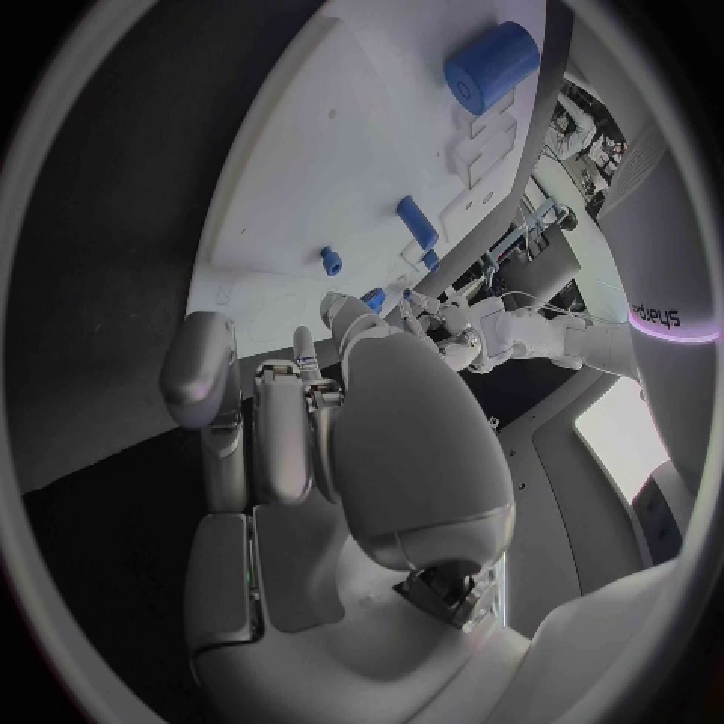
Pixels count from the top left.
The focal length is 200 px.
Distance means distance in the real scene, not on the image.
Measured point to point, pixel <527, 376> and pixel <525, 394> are nineteen centimetres apart.
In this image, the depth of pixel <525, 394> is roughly two hundred ten centimetres.
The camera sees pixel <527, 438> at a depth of one hundred eighty centimetres.
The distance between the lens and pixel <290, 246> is eleven centimetres.
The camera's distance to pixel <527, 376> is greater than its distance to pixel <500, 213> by one hundred seventy-two centimetres.
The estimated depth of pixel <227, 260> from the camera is nine centimetres.
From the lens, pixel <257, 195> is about seven centimetres away.
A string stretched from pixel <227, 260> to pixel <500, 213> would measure fifty-three centimetres.
